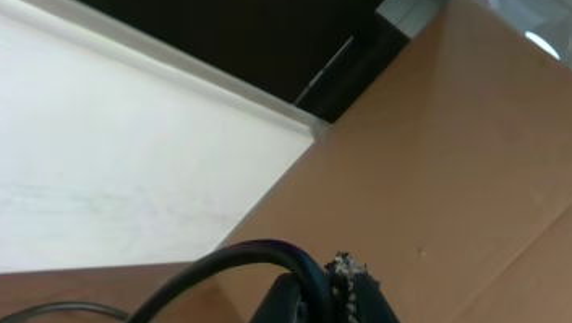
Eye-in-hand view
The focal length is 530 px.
farther item, the surface at column 68, row 70 vs the surface at column 529, row 309 = surface at column 529, row 309
the surface at column 36, row 96 depth from viewpoint (mm) = 568
camera depth of the surface at column 542, row 210 (mm) = 862
camera-to-surface at column 294, row 189 distance (mm) = 1078
estimated depth of the surface at column 119, row 229 (mm) = 862
the surface at column 404, row 4 z distance from camera (mm) = 1075
estimated 3D distance, the surface at column 119, row 229 to the surface at column 404, row 4 (mm) = 706
